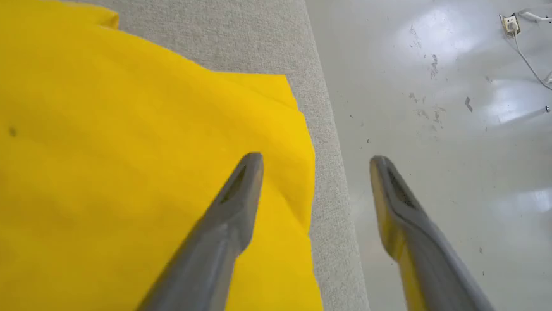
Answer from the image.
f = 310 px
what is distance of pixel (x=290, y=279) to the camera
19.0 centimetres
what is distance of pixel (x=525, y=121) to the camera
134.5 centimetres
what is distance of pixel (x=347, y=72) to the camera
81.1 centimetres
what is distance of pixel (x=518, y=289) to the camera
103.1 centimetres
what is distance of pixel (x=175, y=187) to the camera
15.4 centimetres
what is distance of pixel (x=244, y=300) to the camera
17.0 centimetres
